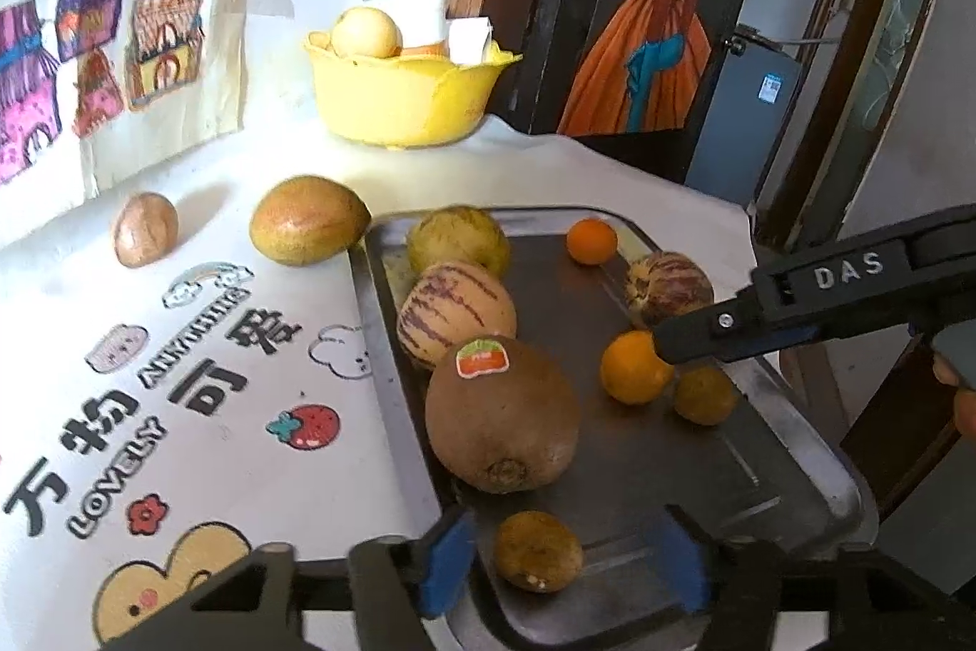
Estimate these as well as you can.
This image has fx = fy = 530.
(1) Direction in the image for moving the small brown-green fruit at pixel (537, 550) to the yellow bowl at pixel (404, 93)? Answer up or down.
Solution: up
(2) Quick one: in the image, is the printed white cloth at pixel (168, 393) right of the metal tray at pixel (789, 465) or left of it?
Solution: left
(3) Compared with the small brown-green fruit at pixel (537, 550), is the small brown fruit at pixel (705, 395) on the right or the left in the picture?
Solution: right
